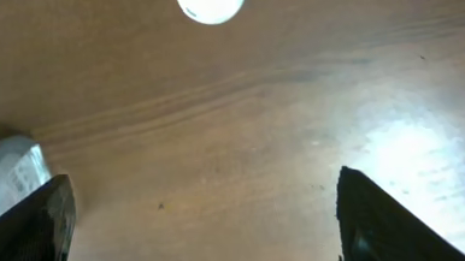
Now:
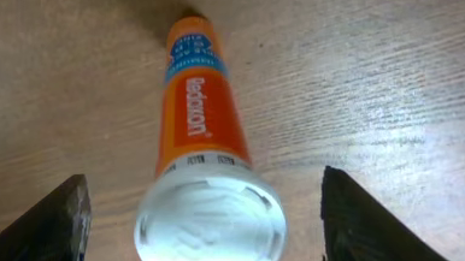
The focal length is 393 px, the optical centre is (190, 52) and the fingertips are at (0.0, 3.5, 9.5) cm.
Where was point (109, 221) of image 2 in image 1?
[141, 128]
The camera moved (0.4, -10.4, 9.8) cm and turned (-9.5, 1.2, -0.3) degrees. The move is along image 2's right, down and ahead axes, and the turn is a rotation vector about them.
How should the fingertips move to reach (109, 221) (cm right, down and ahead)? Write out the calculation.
In image 1: (141, 128)
Lens distortion: small
Without the rotation = (141, 128) rotated by (9.5, -1.2, 0.3) degrees = (133, 62)
Disparity in y = 62 − 221 = -159 px
Pixels from centre = 62 − 52 = 10 px
Depth = (focal length × move down − pixels from centre × move ahead) / disparity = (393 × (-10.4) − 10 × 9.8) / (-159) = (-4087.2 − 98) / (-159) = -4185.2 / (-159) = 26.3 cm
Right of the camera ≈ -5.5 cm
Down from the camera ≈ 11.5 cm
Offset = (right, down, depth) − fingertips = (-5.5, 11.5, 26.3) − (0.0, 3.5, 9.5) = (-5.5, 8.0, 16.8) cm
Is that point where the fingertips would close? no
